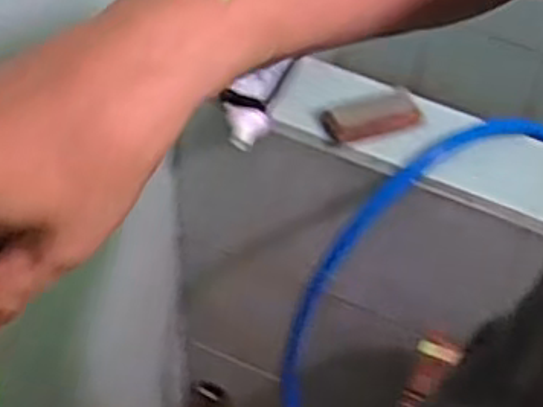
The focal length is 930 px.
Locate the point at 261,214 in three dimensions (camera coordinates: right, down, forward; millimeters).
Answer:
(-11, 12, 1093)

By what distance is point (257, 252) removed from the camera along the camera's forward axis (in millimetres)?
1153

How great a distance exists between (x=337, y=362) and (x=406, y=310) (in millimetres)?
210

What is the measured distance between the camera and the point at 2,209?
315mm

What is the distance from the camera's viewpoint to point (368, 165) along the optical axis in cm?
97.9

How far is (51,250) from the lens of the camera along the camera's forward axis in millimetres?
329

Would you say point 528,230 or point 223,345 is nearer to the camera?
point 528,230

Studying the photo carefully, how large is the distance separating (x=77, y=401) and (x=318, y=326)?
18.33 inches

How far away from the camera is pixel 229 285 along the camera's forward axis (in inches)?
49.02

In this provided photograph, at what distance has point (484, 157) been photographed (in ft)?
3.171

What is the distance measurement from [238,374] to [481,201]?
615 millimetres

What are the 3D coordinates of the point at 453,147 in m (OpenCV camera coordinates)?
(0.191, -0.059, 0.973)

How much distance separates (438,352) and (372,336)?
0.187 meters

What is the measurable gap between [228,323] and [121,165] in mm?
1028

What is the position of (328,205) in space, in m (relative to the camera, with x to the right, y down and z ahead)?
(0.064, 0.002, 1.035)

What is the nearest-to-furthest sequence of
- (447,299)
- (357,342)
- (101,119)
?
1. (101,119)
2. (447,299)
3. (357,342)

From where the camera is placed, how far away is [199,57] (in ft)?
1.073

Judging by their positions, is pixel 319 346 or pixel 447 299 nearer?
pixel 447 299

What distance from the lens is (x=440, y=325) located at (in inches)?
43.85

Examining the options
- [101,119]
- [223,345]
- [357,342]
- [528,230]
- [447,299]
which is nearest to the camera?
[101,119]

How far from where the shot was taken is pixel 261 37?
34.2 centimetres

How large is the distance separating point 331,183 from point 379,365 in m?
0.357

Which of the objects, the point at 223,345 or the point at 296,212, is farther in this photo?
the point at 223,345
